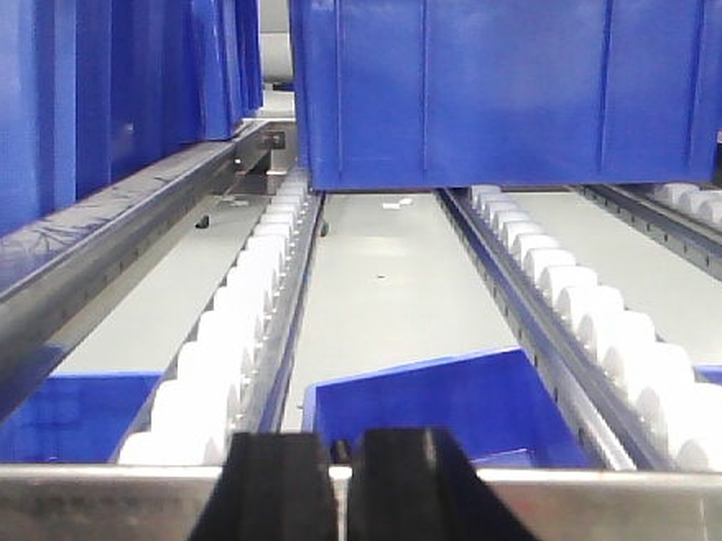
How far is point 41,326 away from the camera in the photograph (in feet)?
1.060

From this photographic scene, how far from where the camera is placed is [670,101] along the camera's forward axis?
64.2cm

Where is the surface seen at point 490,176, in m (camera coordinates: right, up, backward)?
(0.105, 0.076, -0.661)

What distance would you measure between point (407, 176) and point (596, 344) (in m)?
0.355

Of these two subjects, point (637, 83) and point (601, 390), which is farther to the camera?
point (637, 83)

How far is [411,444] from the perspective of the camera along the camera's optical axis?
0.351ft

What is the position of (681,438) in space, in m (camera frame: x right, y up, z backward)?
(0.096, -0.050, -0.251)

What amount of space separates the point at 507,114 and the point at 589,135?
2.63 inches

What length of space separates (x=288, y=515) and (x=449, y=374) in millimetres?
840

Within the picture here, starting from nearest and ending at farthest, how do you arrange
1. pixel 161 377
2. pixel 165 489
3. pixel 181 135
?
pixel 165 489 < pixel 161 377 < pixel 181 135

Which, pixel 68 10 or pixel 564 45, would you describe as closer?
pixel 68 10

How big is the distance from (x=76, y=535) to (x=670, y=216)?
0.539 meters

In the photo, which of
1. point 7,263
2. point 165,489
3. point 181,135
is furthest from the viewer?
point 181,135

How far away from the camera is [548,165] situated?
0.661 m

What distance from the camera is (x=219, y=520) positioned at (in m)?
0.092

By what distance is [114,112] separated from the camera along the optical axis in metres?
0.555

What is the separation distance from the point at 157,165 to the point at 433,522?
2.065ft

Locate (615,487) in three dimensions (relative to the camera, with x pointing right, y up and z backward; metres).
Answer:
(0.049, -0.042, -0.162)

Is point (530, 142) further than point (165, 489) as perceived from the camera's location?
Yes

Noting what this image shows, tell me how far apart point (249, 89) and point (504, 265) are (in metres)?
0.770

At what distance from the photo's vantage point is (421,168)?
2.181ft

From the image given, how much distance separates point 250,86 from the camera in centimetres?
118.7

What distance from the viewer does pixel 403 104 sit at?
2.112ft
